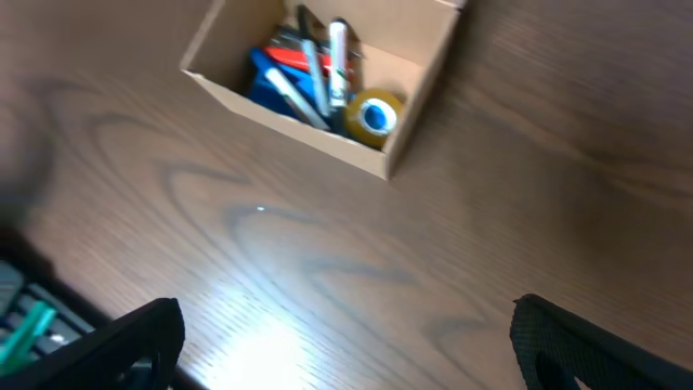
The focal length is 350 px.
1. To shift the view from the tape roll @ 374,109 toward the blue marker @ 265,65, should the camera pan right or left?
left
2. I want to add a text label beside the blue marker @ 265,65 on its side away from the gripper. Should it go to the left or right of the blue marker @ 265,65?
left
